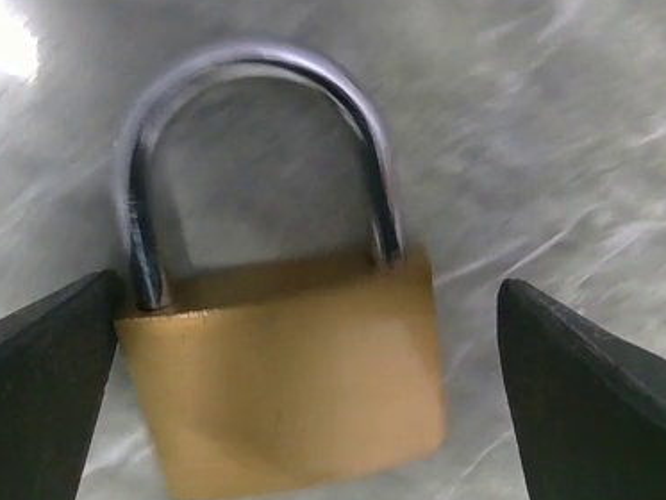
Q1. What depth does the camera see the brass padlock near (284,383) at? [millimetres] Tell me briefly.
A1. 150 mm.

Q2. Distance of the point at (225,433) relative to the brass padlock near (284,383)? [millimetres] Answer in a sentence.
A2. My estimate is 17 mm.

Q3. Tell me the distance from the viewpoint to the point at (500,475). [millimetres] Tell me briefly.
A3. Close to 193 mm.

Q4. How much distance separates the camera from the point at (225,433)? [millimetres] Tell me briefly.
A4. 153 mm.

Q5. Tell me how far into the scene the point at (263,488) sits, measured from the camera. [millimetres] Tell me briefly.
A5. 160 mm, roughly.

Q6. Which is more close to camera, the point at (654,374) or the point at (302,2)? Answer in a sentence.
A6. The point at (654,374) is nearer.

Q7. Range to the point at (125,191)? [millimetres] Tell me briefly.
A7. Maybe 143 mm.

